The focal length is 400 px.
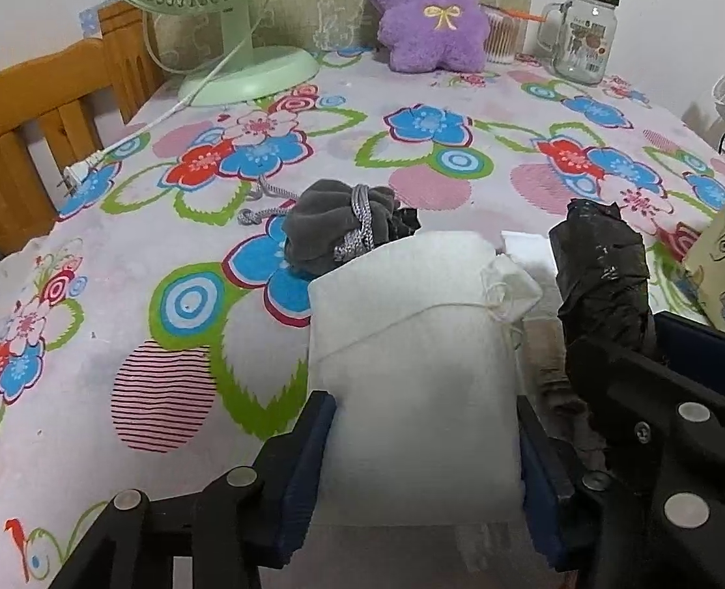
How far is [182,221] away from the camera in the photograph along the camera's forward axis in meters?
0.238

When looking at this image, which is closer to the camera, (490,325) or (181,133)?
(490,325)

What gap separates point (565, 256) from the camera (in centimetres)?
11.4

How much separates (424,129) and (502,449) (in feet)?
0.920

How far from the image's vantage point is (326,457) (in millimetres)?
97

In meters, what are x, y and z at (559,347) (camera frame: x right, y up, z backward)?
(0.079, -0.022, -0.147)

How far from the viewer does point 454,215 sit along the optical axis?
23.0 centimetres

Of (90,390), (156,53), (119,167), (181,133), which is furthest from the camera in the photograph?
(156,53)

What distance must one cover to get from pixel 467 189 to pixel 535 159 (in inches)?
3.12

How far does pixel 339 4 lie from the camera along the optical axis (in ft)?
1.490

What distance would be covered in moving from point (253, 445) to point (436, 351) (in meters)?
0.089

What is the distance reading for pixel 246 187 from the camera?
25.9 centimetres

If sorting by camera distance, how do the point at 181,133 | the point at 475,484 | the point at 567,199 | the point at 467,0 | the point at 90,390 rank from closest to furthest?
the point at 475,484 < the point at 90,390 < the point at 567,199 < the point at 181,133 < the point at 467,0

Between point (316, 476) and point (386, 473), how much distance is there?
17 millimetres

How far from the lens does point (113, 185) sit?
0.279 metres

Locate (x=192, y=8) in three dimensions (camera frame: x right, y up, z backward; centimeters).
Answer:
(-16.6, 25.8, -27.4)

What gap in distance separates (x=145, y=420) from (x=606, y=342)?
17.5cm

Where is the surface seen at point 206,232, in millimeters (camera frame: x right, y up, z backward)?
(-96, 38, -230)

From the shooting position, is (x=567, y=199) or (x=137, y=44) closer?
(x=567, y=199)

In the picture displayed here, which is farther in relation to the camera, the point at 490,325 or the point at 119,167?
the point at 119,167

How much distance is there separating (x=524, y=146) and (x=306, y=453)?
0.296 metres

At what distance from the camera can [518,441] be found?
8.9 centimetres

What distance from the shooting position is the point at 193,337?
7.07 inches
